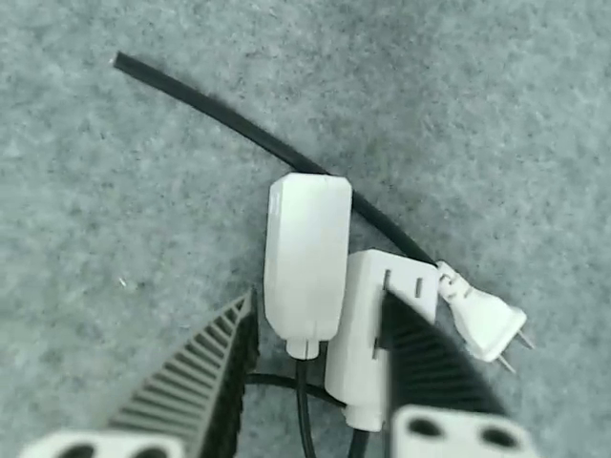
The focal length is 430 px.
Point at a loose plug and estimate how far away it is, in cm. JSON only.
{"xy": [481, 320], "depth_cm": 16.3}
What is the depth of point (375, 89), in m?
0.164
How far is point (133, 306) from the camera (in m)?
0.141
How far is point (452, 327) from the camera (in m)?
0.173
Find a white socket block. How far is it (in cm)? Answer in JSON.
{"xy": [305, 248], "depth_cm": 12.8}
